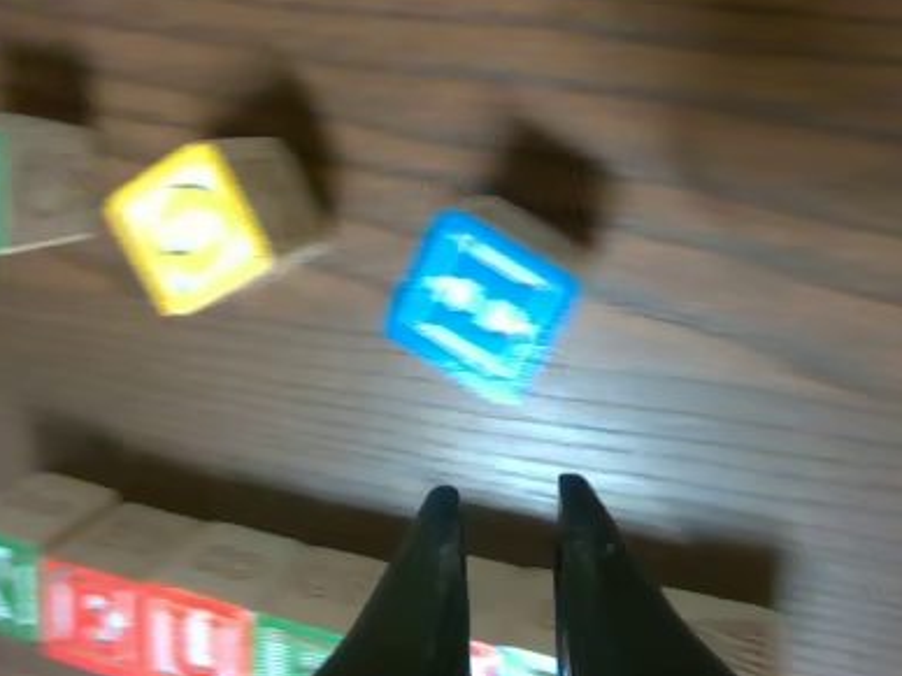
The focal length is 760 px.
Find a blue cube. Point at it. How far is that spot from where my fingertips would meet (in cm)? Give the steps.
Where the fingertips would meet: pixel (486, 547), depth ≈ 9.5 cm
Blue cube: pixel (487, 296), depth ≈ 14.7 cm
Forward = object depth - fingertip depth = 14.7 - 9.5 = 5.2 cm
Right of the fingertips ≈ 0.0 cm
Down from the fingertips ≈ -3.0 cm
Straight-line distance = √(forward² + right² + down²) = √(5.2² + 0.0² + (-3.0)²) = 6.0 cm
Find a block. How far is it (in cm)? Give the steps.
Position in the image: (212, 217)
Edges: (130, 261), (302, 175)
Apparent size = √((302 - 130)² + (261 - 175)²) = 192 px
True size ≈ 4.3 cm
Depth = focal length · true size / apparent size = 760 · 4.3 / 192 = 17.0 cm
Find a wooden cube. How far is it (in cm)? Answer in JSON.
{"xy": [1, 537], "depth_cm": 19.4}
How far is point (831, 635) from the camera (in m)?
0.172
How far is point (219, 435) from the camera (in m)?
0.206
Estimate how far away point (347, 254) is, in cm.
18.6
